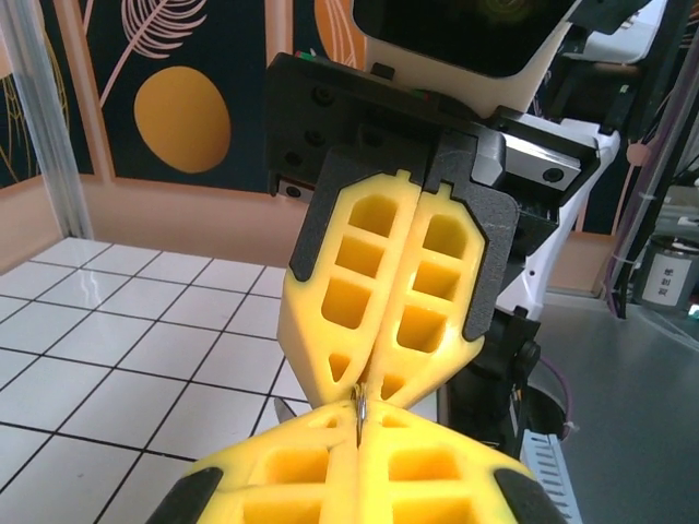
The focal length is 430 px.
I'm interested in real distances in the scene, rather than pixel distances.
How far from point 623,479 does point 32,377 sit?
0.670 metres

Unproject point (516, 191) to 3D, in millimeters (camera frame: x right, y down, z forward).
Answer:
(56, -24, 143)

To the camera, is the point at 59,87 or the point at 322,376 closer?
the point at 322,376

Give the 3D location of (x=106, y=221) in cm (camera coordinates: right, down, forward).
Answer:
(-48.7, -8.8, 86.7)

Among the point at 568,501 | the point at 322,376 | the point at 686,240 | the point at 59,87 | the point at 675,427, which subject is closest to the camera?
the point at 322,376

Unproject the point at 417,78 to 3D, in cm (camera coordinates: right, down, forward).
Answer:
(2.2, -5.8, 13.4)

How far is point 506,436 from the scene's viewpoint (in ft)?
1.530

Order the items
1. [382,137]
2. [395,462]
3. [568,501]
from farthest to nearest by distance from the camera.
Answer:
1. [568,501]
2. [382,137]
3. [395,462]

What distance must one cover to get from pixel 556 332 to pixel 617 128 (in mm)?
346

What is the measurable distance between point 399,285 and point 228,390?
46.1cm

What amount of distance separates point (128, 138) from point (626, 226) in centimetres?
86.7

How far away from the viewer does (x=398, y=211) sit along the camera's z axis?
10.9 cm

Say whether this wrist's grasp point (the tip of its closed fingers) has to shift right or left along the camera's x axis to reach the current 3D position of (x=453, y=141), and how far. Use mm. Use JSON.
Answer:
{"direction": "right", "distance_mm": 27}

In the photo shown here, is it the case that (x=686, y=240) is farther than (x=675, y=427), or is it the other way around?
(x=686, y=240)

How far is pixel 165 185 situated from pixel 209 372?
43.1 centimetres

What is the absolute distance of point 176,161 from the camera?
2.580 ft

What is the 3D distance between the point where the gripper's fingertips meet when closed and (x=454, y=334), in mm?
31

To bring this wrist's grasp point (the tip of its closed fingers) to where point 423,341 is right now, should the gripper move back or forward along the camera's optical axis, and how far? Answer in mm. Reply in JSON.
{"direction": "forward", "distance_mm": 17}

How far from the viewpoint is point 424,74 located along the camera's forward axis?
0.132m

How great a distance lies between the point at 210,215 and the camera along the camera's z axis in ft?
2.700

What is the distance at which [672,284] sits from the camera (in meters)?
0.682

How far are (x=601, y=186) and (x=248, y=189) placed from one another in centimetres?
59.4

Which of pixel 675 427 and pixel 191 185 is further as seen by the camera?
pixel 191 185

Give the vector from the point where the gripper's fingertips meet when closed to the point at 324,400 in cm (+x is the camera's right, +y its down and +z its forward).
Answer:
(-0.6, -0.4, 0.3)

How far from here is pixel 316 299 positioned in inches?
3.99

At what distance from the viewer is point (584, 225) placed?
0.714 metres

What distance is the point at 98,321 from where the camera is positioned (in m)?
0.609
